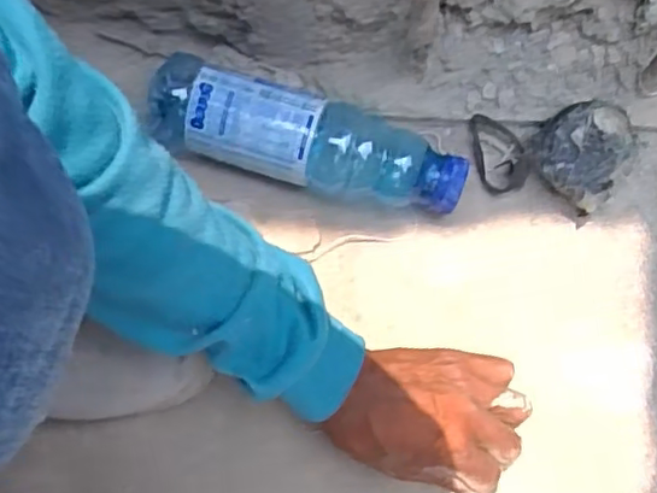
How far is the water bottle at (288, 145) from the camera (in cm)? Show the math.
Endpoints: (149, 92), (462, 193)
Real size ≈ 22.9 cm
Apparent size = √((462 - 149)² + (193 - 92)²) = 329 px
Focal length ≈ 730 px
Depth = focal length × real size / apparent size = 730 × 22.9 / 329 = 50.8 cm
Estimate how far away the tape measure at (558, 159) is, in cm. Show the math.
Endpoints: (471, 147), (635, 147)
Real size ≈ 11.4 cm
Apparent size = 635 - 471 = 164 px
Depth = focal length × real size / apparent size = 730 × 11.4 / 164 = 50.7 cm
